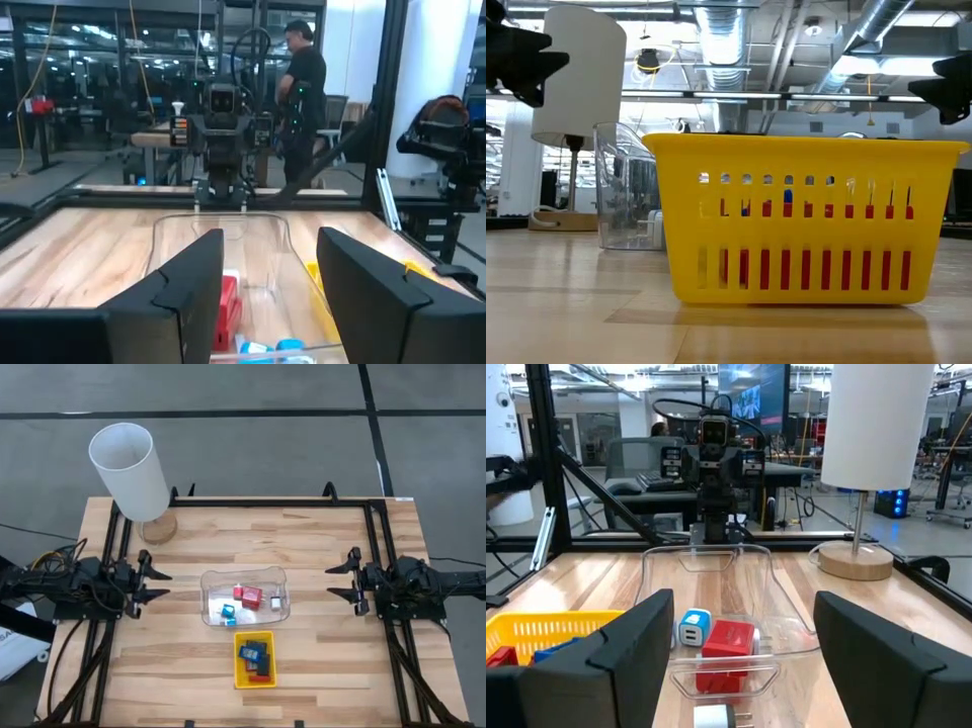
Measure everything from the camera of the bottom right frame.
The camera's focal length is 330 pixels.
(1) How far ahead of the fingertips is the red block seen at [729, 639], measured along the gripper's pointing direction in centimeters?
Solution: 18.1 cm
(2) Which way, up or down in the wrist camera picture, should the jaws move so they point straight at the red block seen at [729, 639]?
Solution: down
